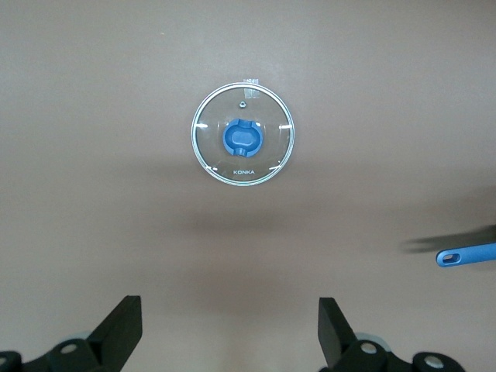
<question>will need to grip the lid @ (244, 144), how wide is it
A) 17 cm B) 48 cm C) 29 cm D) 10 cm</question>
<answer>A) 17 cm</answer>
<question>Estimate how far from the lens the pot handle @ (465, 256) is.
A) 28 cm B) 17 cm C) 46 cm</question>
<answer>C) 46 cm</answer>
